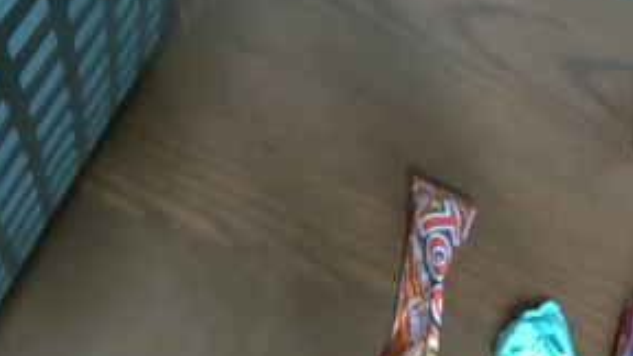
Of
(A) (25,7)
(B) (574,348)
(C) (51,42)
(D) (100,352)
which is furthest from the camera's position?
(B) (574,348)

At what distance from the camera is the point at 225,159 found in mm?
502

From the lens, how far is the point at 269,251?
1.571 ft

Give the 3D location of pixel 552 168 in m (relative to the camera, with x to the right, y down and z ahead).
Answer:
(0.182, -0.008, 0.534)

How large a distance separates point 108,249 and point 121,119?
0.091 meters

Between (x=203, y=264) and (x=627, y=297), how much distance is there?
0.305m

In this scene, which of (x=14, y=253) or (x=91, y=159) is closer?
(x=14, y=253)

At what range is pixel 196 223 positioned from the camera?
0.480 m

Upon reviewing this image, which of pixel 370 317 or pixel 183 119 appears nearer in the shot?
pixel 370 317

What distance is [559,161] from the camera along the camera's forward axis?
0.537 m

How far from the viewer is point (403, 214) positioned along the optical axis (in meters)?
0.503

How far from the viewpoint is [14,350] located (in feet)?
1.420

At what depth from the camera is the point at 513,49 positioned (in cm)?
57.3

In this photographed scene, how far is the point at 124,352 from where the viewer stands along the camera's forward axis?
440 mm

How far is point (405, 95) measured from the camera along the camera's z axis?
0.542 meters

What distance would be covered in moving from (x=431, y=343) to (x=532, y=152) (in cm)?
18.3

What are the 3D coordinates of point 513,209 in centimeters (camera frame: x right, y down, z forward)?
(14.6, 2.3, 51.6)

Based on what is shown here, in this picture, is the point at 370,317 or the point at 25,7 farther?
the point at 370,317

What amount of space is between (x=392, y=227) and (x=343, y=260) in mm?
43

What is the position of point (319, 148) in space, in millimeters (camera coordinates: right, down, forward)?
(4, -20, 515)

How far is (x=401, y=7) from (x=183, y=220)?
0.788ft

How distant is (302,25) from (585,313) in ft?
0.979

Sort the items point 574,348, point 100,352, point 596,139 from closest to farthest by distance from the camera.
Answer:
point 100,352 → point 574,348 → point 596,139
